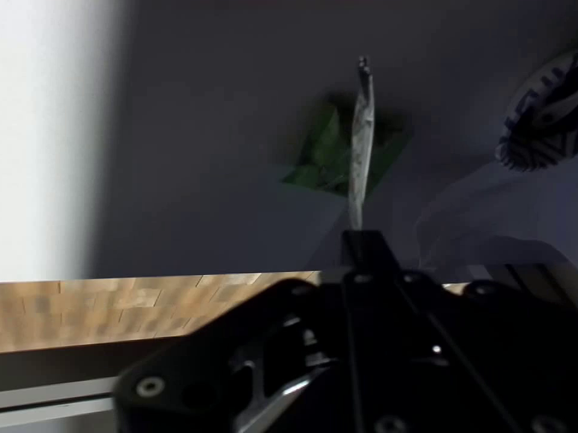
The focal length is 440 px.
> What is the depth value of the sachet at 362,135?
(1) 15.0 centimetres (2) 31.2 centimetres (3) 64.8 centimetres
(1)
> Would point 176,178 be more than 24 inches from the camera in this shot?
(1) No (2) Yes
(1)
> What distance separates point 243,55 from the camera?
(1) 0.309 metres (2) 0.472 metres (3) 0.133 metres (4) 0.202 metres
(1)
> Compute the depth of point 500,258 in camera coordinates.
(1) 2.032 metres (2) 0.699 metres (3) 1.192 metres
(2)
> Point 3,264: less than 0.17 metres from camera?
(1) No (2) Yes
(1)
